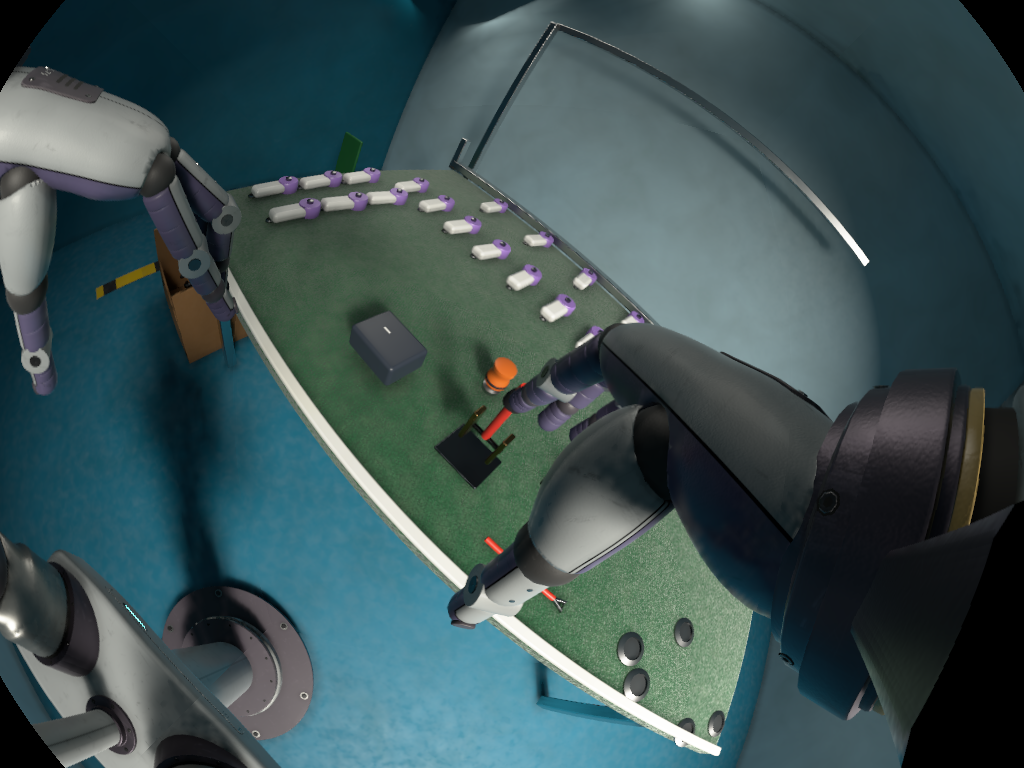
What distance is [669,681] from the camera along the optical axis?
1.732 feet

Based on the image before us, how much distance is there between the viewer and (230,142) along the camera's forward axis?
4.997 ft

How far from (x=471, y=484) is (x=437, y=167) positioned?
2915 millimetres

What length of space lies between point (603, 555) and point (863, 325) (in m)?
2.558

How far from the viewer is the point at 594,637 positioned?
54.4 cm

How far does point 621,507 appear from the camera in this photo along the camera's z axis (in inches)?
3.06

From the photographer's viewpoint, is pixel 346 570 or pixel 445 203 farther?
pixel 445 203

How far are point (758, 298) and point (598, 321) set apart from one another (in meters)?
1.360

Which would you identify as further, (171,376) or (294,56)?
(294,56)

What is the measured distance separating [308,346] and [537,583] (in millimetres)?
693

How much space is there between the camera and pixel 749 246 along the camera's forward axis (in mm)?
1694

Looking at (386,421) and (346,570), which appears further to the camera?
(346,570)

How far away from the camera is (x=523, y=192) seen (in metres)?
2.352

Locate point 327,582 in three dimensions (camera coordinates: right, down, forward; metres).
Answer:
(-0.639, 0.688, 0.982)

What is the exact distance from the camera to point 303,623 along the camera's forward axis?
2.791 feet

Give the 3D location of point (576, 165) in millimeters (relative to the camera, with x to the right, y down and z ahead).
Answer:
(434, -1471, 2055)

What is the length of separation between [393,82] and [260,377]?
269.9cm

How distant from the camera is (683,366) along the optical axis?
80mm

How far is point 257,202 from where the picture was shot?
79.4 centimetres

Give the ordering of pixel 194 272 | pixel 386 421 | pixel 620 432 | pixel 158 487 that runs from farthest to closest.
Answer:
1. pixel 158 487
2. pixel 386 421
3. pixel 194 272
4. pixel 620 432

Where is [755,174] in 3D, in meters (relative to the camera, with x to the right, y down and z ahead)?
(1.418, -1.220, 1.472)

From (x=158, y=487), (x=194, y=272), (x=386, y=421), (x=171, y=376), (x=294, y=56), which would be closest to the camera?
(x=194, y=272)

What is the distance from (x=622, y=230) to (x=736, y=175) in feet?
2.783
